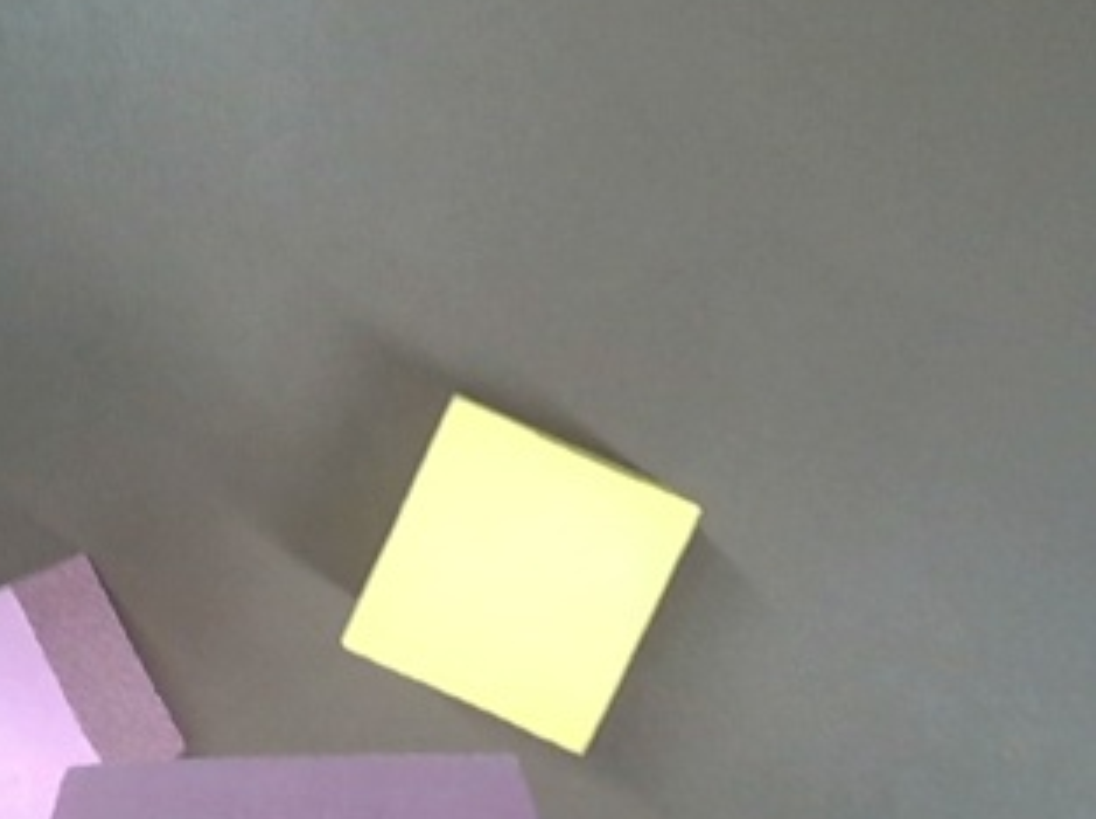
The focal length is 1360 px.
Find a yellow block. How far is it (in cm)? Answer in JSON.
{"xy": [530, 554], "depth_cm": 30.3}
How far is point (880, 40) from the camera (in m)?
0.340
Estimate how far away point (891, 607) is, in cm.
35.8
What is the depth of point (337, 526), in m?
0.366
